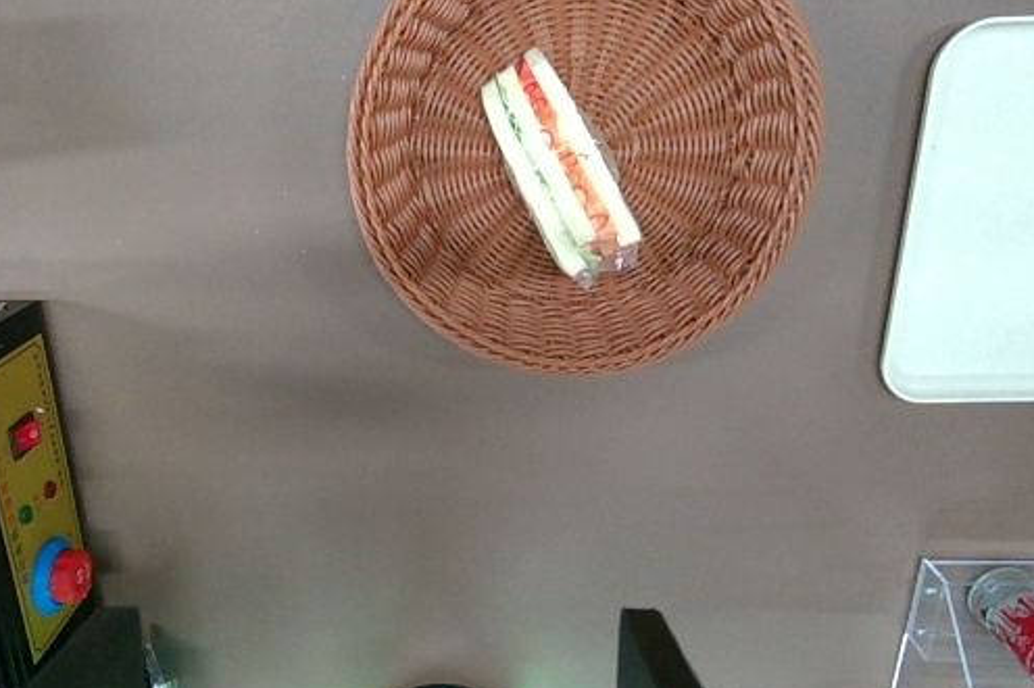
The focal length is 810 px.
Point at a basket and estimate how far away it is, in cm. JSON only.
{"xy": [442, 267], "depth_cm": 57.0}
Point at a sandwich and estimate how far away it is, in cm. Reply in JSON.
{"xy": [561, 167], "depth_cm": 47.2}
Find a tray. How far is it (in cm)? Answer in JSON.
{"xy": [1005, 205], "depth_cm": 55.5}
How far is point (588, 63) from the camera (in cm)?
52.8
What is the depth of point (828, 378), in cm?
60.8
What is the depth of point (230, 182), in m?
0.574
